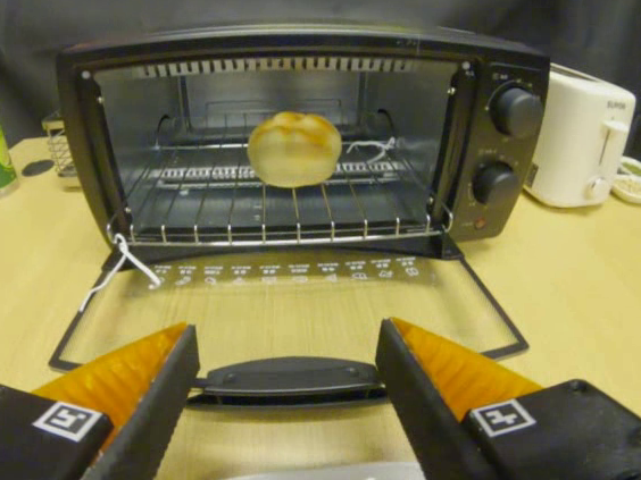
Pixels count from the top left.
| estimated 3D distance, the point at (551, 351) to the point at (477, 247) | 14 centimeters |
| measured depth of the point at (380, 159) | 35 centimeters |
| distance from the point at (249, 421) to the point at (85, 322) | 15 centimeters |
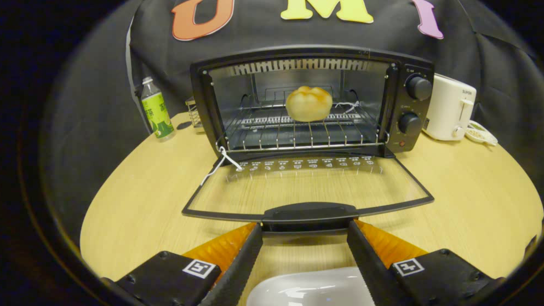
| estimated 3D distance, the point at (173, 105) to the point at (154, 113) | 32 centimeters |
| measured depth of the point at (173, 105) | 67 centimeters |
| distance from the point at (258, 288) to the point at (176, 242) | 13 centimeters |
